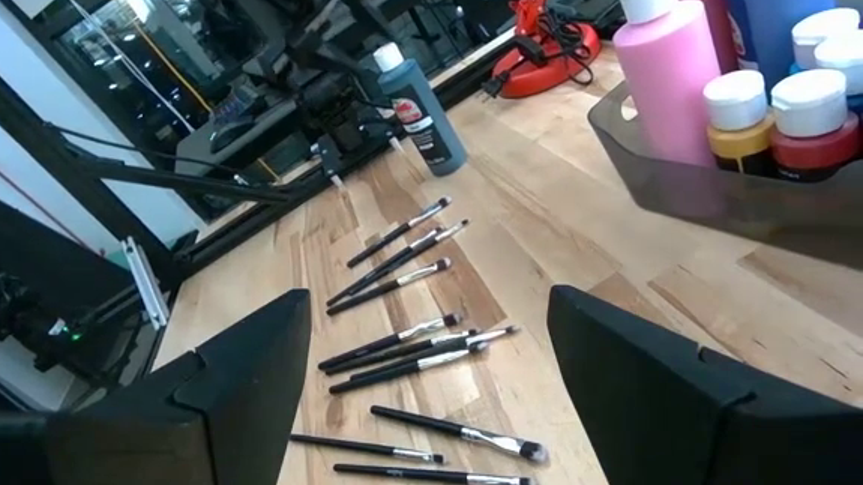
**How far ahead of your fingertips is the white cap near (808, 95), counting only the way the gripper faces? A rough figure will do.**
About 14cm.

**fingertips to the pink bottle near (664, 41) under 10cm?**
No.

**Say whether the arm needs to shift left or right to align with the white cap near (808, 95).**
Right.

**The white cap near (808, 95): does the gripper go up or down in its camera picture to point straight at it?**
Up.

